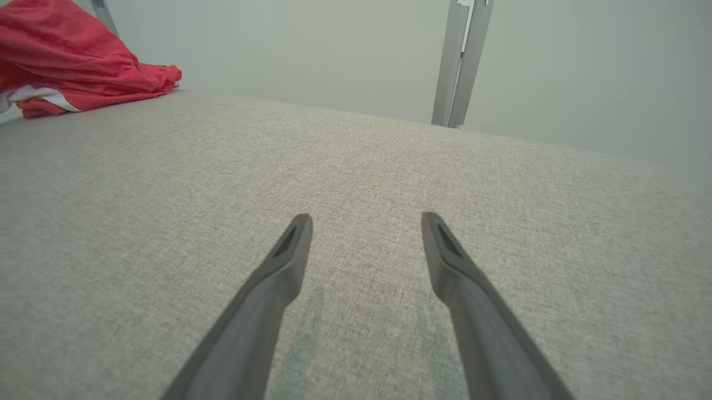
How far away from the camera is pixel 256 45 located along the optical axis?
67.8 cm

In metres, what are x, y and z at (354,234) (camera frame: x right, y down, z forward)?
(-0.001, 0.020, 0.156)

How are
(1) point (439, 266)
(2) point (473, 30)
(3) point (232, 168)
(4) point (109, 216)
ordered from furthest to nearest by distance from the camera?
(2) point (473, 30), (3) point (232, 168), (4) point (109, 216), (1) point (439, 266)

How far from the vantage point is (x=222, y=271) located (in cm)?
13.8

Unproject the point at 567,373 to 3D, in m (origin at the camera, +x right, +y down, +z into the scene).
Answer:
(0.080, 0.066, 0.100)

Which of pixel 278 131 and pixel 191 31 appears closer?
pixel 278 131

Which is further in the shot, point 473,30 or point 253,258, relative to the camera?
point 473,30

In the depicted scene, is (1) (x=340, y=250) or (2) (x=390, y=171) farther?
(2) (x=390, y=171)

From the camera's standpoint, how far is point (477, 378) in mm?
61

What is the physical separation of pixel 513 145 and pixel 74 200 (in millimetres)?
369

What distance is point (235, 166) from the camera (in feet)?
0.707

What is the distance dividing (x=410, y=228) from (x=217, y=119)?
255mm

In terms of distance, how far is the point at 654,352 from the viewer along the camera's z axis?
105 mm

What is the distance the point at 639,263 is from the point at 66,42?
58.1 centimetres

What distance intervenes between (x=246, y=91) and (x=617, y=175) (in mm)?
811

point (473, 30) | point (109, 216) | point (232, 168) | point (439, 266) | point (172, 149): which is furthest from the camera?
point (473, 30)

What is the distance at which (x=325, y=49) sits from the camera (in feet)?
2.054

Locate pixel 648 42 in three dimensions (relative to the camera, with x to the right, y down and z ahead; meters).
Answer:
(0.487, -0.260, 0.424)

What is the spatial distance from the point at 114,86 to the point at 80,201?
0.836ft

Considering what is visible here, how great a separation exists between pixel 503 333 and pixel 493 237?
10.4 cm

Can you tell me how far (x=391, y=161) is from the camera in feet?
0.731

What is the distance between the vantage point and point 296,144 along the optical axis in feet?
0.811

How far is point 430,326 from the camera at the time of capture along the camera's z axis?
0.115m
